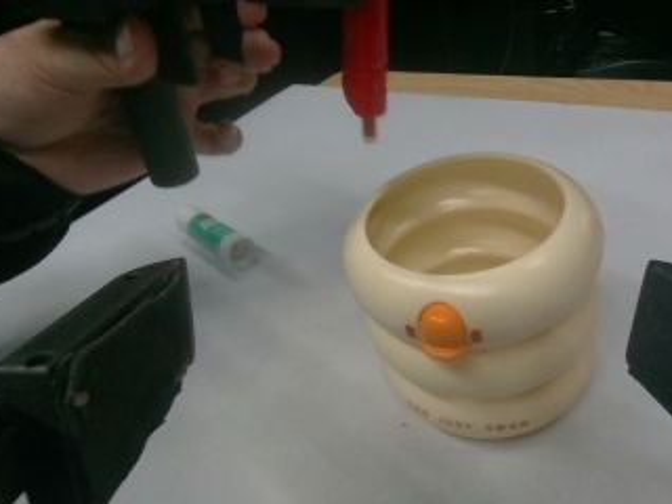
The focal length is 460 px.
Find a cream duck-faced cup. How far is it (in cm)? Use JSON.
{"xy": [475, 284], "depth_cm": 15.0}
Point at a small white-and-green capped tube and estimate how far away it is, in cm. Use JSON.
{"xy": [221, 240], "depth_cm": 35.4}
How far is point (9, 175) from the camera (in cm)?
21.3
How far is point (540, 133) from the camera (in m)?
0.393
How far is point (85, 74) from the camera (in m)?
0.171
